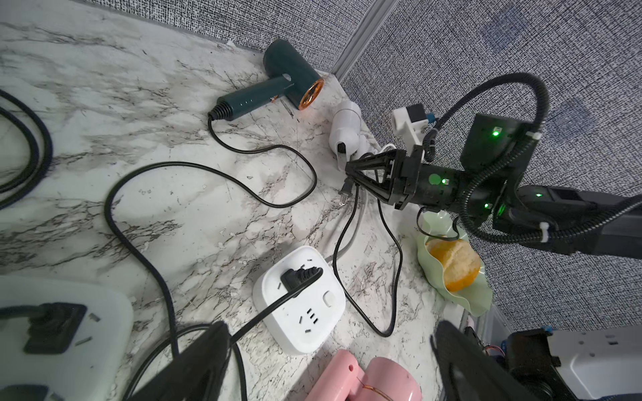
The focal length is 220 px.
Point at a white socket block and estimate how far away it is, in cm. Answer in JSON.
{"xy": [302, 323], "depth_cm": 24.1}
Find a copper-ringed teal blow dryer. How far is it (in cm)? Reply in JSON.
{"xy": [295, 81], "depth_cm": 42.7}
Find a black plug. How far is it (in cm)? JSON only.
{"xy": [293, 277], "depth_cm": 24.1}
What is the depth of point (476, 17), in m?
0.50
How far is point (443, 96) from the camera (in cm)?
57.9
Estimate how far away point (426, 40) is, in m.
0.57
